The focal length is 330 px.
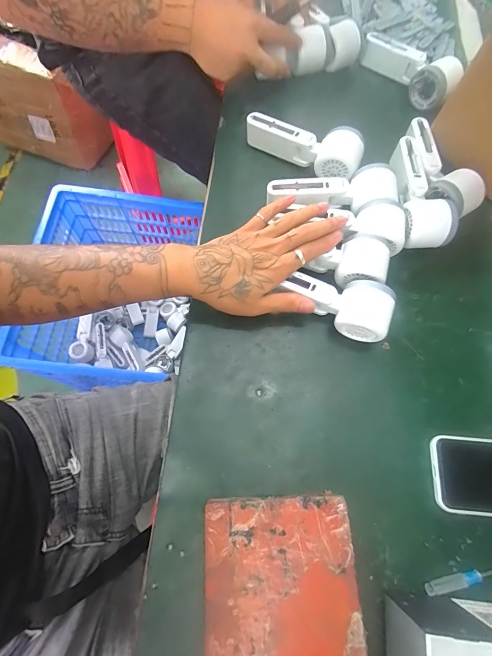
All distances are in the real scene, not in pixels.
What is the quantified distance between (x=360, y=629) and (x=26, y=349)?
0.824m

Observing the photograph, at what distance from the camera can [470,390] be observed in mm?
387

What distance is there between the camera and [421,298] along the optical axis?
1.403 ft

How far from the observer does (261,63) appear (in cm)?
47.0

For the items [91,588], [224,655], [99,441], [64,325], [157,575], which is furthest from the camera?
[64,325]

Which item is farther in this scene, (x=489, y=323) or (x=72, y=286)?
(x=489, y=323)

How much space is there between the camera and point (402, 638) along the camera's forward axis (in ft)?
0.907

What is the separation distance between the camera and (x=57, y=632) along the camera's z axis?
0.402 meters

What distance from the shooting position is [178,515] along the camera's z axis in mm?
334

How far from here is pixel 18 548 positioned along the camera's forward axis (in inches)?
13.32

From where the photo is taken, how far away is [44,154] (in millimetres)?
1364

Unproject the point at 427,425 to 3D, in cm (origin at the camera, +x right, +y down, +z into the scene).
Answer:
(20.1, 10.8, 37.1)

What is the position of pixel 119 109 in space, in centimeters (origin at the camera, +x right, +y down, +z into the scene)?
(-25.7, -44.3, 67.8)

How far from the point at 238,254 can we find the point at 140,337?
0.894 m

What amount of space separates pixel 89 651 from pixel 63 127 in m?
1.484

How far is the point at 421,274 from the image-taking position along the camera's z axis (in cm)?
44.0

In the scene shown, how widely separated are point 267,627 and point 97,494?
27.3 cm

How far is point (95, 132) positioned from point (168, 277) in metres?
1.254

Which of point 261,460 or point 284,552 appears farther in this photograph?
point 261,460

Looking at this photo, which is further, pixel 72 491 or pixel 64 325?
pixel 64 325

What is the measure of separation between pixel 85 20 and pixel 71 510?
63.3cm

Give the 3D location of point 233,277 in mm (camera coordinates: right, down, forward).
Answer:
(-13, -53, 348)

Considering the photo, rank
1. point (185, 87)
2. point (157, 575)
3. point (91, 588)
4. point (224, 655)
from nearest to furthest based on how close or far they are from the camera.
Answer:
point (224, 655) → point (157, 575) → point (91, 588) → point (185, 87)
